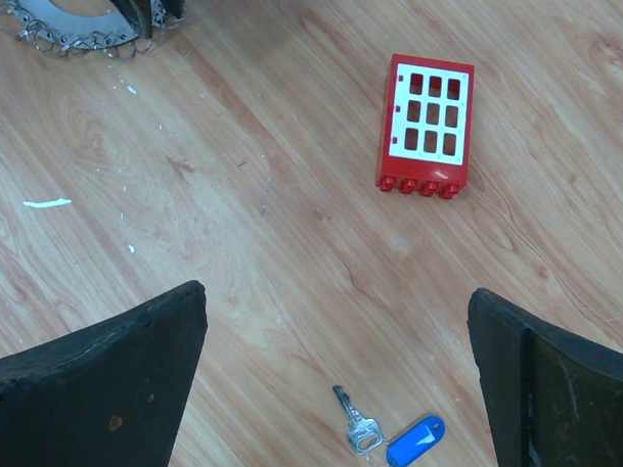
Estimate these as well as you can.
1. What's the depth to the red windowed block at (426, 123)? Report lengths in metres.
0.321m.
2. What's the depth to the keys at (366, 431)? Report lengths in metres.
0.317m.
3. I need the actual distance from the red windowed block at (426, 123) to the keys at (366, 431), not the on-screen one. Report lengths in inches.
9.0in.
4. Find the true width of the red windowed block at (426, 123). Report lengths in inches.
2.5in.
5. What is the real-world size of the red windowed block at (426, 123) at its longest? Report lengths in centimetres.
10.1cm.
